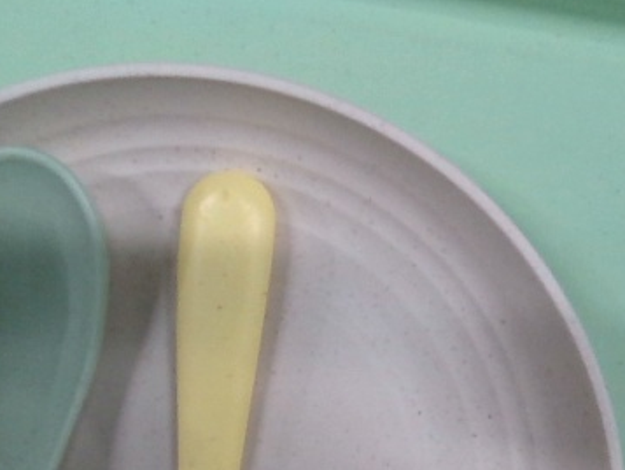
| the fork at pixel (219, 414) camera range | 15.2 cm |
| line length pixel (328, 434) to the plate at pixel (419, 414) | 2.3 cm |
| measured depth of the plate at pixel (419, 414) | 16.1 cm |
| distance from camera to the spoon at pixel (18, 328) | 15.1 cm |
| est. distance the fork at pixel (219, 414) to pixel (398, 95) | 8.6 cm |
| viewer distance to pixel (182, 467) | 15.3 cm |
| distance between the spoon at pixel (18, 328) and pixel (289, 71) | 8.6 cm |
